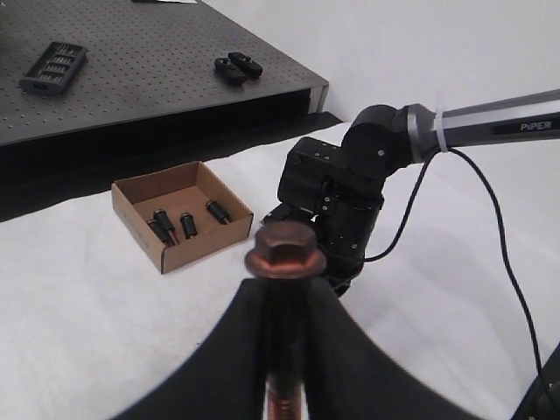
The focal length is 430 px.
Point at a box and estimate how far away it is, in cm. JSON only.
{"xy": [136, 220], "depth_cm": 60.1}
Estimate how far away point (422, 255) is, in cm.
72.3
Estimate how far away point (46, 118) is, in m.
0.708
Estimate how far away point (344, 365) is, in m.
0.076
